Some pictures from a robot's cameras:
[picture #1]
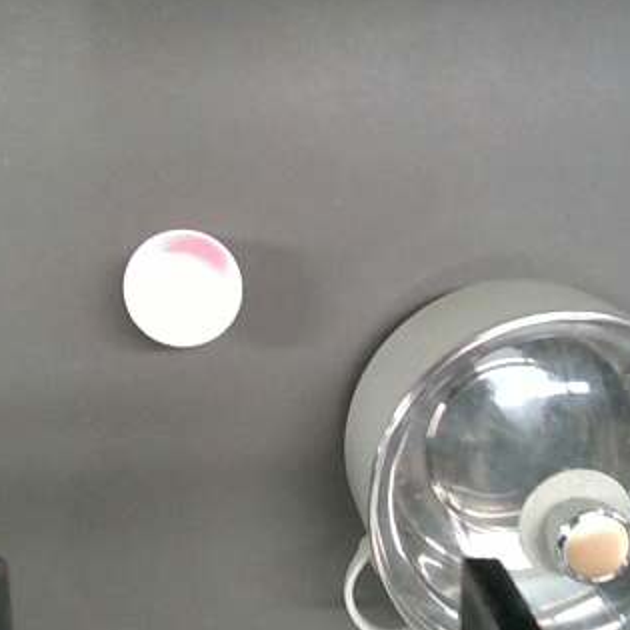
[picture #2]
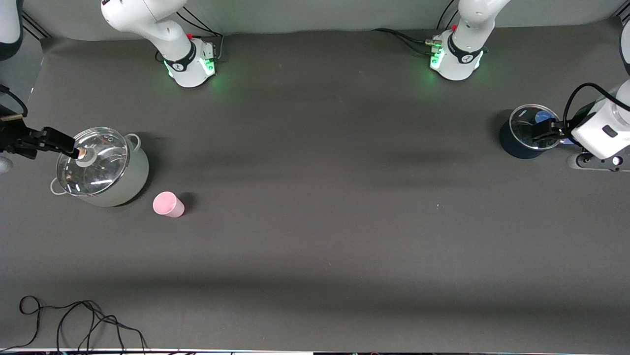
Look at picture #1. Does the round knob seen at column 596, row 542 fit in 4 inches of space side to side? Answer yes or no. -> yes
